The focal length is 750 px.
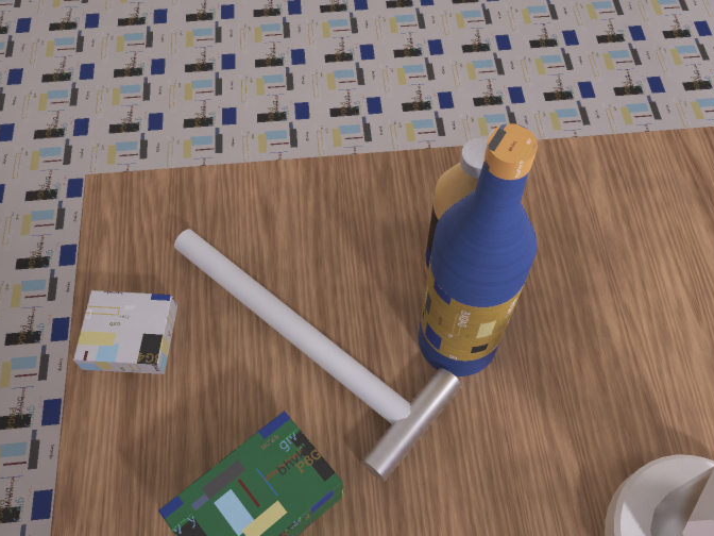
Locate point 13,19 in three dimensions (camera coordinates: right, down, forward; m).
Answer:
(-0.929, -0.671, 2.046)

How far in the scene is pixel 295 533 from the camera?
0.62 m

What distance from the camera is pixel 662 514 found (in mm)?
583

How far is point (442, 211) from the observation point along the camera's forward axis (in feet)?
2.08

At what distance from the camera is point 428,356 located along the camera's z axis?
0.69 metres

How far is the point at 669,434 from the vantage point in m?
0.67

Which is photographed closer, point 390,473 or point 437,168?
point 390,473

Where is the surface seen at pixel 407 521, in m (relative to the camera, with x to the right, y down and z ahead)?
(0.043, 0.215, 0.638)

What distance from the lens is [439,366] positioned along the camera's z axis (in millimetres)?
693

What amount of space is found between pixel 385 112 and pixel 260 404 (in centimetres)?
131.3

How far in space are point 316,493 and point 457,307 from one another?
0.609 ft

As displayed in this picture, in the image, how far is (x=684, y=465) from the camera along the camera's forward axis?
624mm

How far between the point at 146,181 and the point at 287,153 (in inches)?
40.85

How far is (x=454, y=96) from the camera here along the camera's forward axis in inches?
75.15

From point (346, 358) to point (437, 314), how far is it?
11.2cm

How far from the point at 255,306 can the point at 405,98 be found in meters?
1.30

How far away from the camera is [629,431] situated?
2.210ft

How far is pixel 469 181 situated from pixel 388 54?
1.46 meters

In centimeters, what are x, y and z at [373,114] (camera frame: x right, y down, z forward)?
(4.1, -38.5, 188.3)
